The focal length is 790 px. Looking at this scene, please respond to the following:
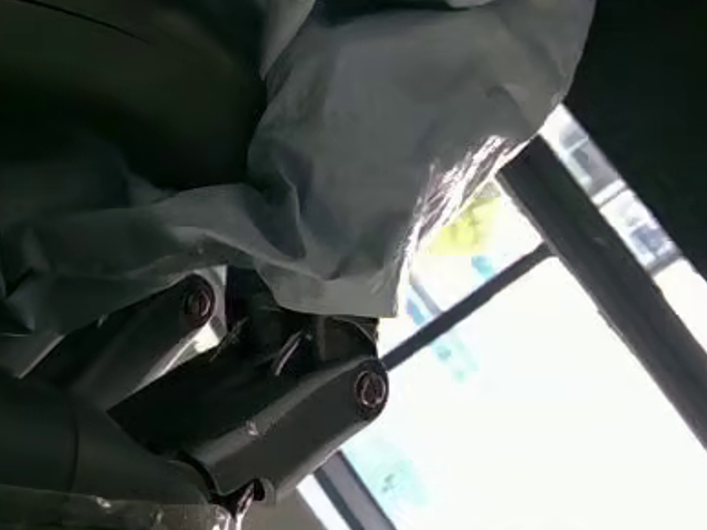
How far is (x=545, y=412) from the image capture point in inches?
96.56

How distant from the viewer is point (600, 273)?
2332 millimetres

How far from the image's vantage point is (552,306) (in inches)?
94.43

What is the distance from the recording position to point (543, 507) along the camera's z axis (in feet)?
8.231

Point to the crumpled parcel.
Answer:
(395,74)

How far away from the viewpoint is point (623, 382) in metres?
2.350

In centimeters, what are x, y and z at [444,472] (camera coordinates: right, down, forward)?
(29.8, 68.6, 262.7)

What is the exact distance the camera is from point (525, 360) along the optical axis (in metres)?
2.455

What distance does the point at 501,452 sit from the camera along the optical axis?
8.314 feet

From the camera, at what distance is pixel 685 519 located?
2.334 m
